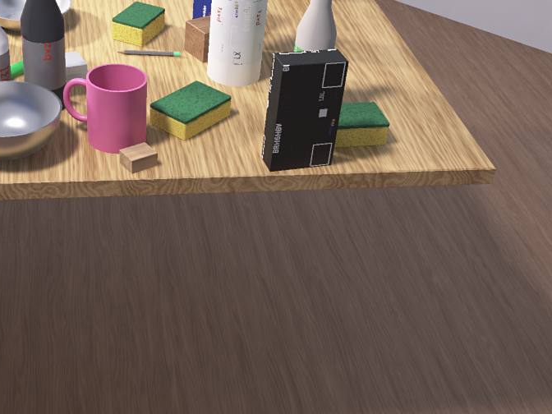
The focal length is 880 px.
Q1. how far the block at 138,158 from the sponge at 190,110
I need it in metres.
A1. ~0.13 meters

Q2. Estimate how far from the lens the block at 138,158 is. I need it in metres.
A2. ~1.20 meters

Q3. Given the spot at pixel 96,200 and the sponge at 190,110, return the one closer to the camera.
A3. The sponge at 190,110

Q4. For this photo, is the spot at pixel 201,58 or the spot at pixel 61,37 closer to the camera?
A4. The spot at pixel 61,37

